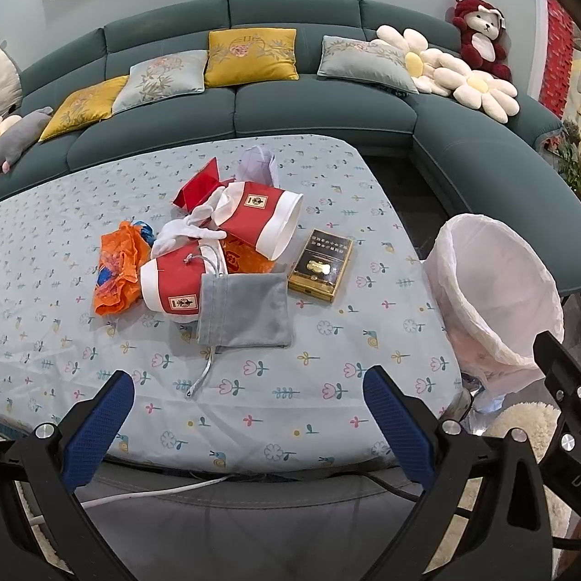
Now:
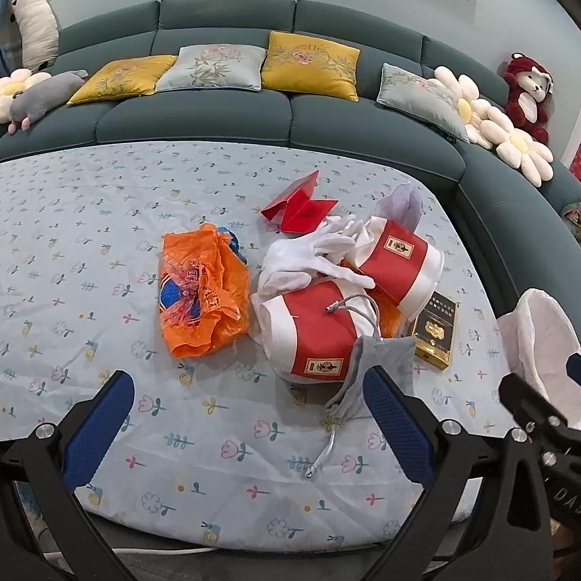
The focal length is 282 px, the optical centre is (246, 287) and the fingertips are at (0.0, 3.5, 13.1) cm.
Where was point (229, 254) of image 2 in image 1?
[140, 240]
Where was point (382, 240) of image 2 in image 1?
[243, 199]
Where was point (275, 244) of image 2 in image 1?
[167, 224]
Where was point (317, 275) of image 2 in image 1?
[187, 239]
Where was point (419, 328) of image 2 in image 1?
[300, 267]
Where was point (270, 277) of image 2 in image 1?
[154, 248]
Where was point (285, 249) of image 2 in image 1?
[172, 225]
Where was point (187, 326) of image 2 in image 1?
[112, 296]
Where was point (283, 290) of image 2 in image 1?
[158, 254]
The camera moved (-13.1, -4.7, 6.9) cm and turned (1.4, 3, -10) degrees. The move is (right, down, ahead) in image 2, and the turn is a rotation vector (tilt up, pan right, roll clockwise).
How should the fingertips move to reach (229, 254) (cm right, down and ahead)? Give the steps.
Match in image 1: (140, 240)
Lens distortion: too large to triangulate
Estimated depth ≈ 28.0 cm
Right of the camera = (x − centre x) × depth / focal length = (229 − 246) × 28.0 / 282 = -1.7 cm
Down from the camera = (y − centre y) × depth / focal length = (254 − 287) × 28.0 / 282 = -3.3 cm
From the fingertips = (right, down, depth) − fingertips = (-1.7, -3.3, 28.0) − (0.0, 3.5, 13.1) = (-1.7, -6.8, 14.9) cm
Between the fingers? no
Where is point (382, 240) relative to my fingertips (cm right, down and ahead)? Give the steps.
Match in image 1: (243, 199)
Lens distortion: too large to triangulate
Estimated depth ≈ 24.1 cm
Right of the camera ≈ 12.9 cm
Down from the camera ≈ -4.5 cm
From the fingertips = (right, down, depth) − fingertips = (12.9, -4.5, 24.1) − (0.0, 3.5, 13.1) = (12.9, -8.0, 11.0) cm
Between the fingers? no
